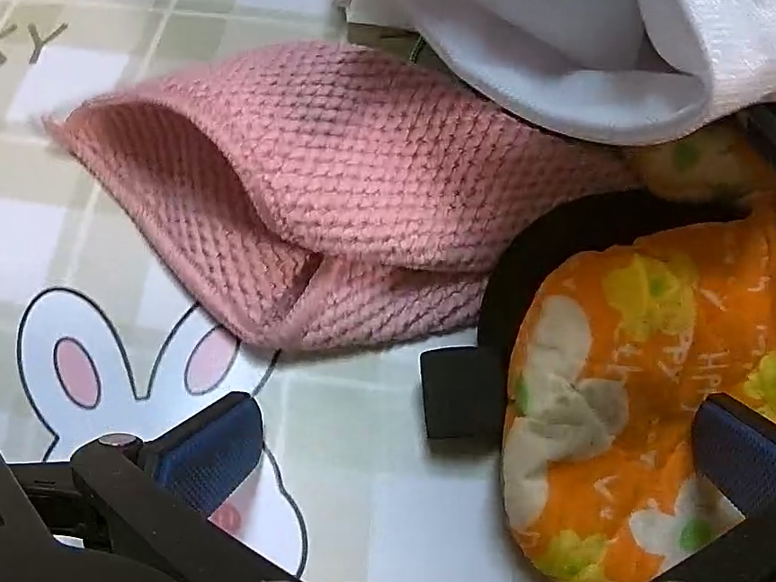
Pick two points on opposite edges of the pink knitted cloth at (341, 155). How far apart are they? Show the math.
Physical size ≈ 8.1 cm
Endpoints: (317, 42), (383, 343)
Apparent size = √((383 − 317)² + (343 − 42)²) = 308 px
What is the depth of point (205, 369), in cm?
16.1
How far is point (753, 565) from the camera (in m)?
0.065
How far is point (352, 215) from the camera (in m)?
0.156
